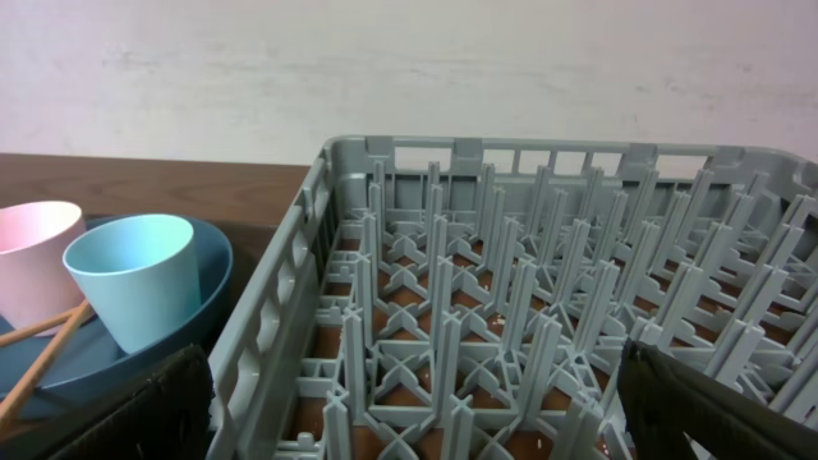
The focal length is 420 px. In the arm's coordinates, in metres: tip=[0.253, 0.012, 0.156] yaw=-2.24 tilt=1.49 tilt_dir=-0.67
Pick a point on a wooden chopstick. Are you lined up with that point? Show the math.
Wooden chopstick: at (21, 391)
Spot straight below the gripper: below the picture
Error right in the picture ≈ -0.199 m
Error up in the picture ≈ 0.076 m
Picture right, in the arm's axes = (cos(yaw), sin(yaw)) = (cos(-2.24), sin(-2.24)) = (-0.620, -0.784)
Picture up, in the arm's axes = (-sin(yaw), cos(yaw)) = (0.784, -0.620)
Move = error right · picture right + error up · picture up = -0.199 · (-0.620, -0.784) + 0.076 · (0.784, -0.620) = (0.183, 0.109) m
Target = tip + move = (0.253, 0.012) + (0.183, 0.109) = (0.436, 0.121) m
Distance to move = √(0.183² + 0.109²) = 0.213 m
Lined up (within 0.02 m)? 0.213 ≥ 0.02, so no
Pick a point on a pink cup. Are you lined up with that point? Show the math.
Pink cup: at (41, 225)
Spot straight below the gripper: below the picture
Error right in the picture ≈ -0.276 m
Error up in the picture ≈ 0.201 m
Picture right, in the arm's axes = (cos(yaw), sin(yaw)) = (cos(-2.24), sin(-2.24)) = (-0.620, -0.784)
Picture up, in the arm's axes = (-sin(yaw), cos(yaw)) = (0.784, -0.620)
Move = error right · picture right + error up · picture up = -0.276 · (-0.620, -0.784) + 0.201 · (0.784, -0.620) = (0.329, 0.092) m
Target = tip + move = (0.253, 0.012) + (0.329, 0.092) = (0.582, 0.104) m
Distance to move = √(0.329² + 0.092²) = 0.342 m
Lined up (within 0.02 m)? 0.342 ≥ 0.02, so no
